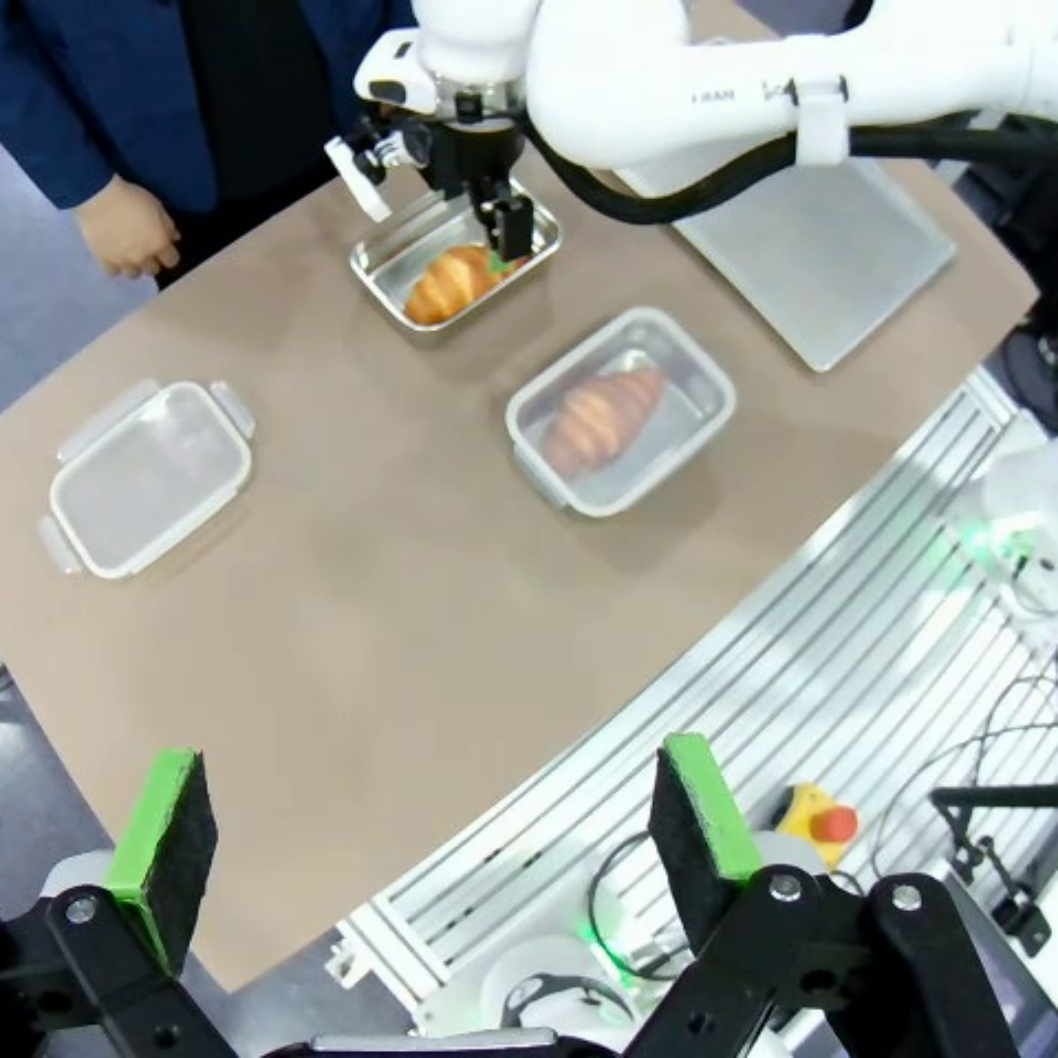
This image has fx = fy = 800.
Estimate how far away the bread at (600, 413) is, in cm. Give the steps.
Physical size: about 7.1 cm
Edge pixels: (575, 388), (631, 444)
Apparent size = sqrt((631 - 575)^2 + (444 - 388)^2) = 79 px
Depth = focal length * physical size / apparent size = 800 * 7.1 / 79 = 71.9 cm
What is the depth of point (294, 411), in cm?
73.9
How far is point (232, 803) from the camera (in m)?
0.655
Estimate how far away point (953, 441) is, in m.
0.867
